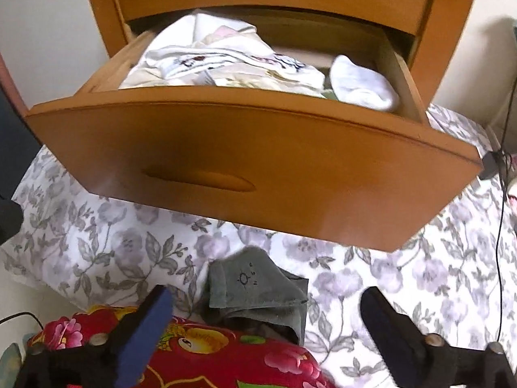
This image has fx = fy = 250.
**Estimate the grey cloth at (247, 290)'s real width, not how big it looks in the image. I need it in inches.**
5.2 in

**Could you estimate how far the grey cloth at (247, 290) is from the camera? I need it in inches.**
11.9 in

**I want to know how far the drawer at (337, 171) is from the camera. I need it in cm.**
14.7 cm

